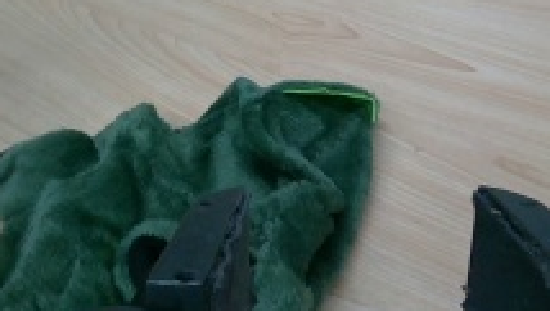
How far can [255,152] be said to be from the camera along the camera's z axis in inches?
10.01

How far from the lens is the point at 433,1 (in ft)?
1.103

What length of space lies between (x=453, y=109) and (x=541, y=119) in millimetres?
41

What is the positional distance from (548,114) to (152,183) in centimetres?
18.7

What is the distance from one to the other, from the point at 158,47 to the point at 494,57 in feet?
0.651

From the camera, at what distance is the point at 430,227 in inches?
9.04

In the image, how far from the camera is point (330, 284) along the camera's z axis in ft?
0.710

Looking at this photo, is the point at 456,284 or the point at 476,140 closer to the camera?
the point at 456,284

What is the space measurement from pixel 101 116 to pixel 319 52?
0.127 meters

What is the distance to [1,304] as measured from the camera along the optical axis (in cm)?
20.7

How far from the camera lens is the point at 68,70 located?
1.167ft

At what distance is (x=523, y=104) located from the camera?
26.7 centimetres

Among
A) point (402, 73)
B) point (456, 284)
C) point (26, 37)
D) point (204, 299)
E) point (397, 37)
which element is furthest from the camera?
point (26, 37)

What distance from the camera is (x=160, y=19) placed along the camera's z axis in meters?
0.375

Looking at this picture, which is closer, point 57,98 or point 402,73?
point 402,73

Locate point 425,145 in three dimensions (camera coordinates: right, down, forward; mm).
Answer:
(71, -5, 261)

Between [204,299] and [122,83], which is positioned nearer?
[204,299]

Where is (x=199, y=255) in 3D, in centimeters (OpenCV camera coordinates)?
(-1.0, 1.4, 7.7)

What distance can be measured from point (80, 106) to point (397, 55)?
18.1 centimetres

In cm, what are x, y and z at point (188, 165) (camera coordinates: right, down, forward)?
(-3.9, 0.5, 26.4)

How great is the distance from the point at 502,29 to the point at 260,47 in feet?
0.450

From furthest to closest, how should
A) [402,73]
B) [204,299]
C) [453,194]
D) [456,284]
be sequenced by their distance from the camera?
[402,73] > [453,194] > [456,284] > [204,299]

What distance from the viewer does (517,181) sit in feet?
0.775
